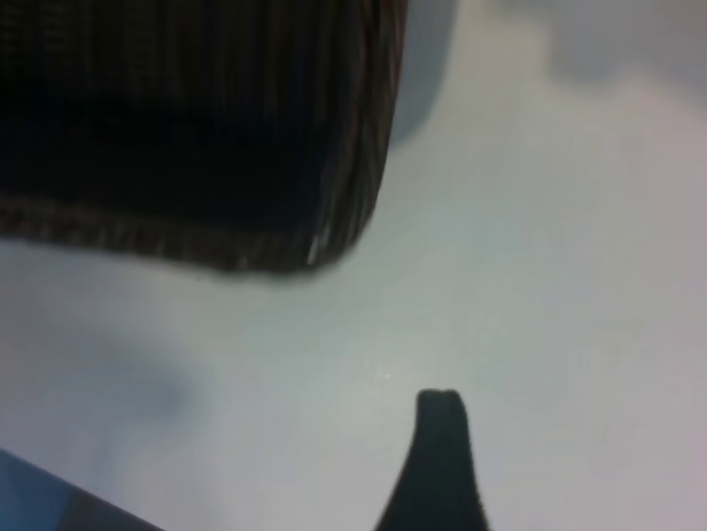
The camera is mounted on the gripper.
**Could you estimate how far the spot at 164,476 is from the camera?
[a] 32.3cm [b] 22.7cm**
[a]

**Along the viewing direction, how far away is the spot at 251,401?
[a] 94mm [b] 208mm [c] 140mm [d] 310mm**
[d]

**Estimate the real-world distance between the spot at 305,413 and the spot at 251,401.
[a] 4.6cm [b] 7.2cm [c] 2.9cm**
[c]

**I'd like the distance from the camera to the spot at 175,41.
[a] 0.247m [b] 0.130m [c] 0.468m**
[a]

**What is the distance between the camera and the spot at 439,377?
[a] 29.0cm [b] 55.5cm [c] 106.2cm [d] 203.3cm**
[a]

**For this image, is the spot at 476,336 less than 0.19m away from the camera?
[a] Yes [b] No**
[b]

